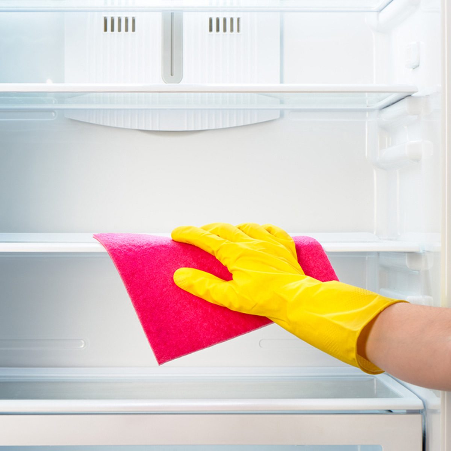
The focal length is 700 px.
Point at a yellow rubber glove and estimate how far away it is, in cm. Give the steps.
Location: (279, 288)
Opposite edges: (173, 232), (380, 370)
Apparent size = √((380 − 173)² + (370 − 232)²) = 249 px
Real size ≈ 27.6 cm
Depth = focal length × real size ÷ apparent size = 700 × 27.6 ÷ 249 = 77.6 cm
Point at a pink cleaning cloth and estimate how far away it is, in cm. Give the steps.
Location: (180, 307)
Opposite edges: (126, 287), (335, 278)
Apparent size = √((335 − 126)² + (287 − 278)²) = 209 px
Real size ≈ 24.2 cm
Depth = focal length × real size ÷ apparent size = 700 × 24.2 ÷ 209 = 81.1 cm
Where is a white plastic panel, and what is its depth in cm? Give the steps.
Location: (168, 56)
Opposite edges: (65, 65), (278, 63)
Apparent size = √((278 − 65)² + (65 − 63)²) = 213 px
Real size ≈ 30.4 cm
Depth = focal length × real size ÷ apparent size = 700 × 30.4 ÷ 213 = 99.9 cm
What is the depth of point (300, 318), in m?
0.754
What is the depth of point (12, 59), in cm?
101.6
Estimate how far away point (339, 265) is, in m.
1.046
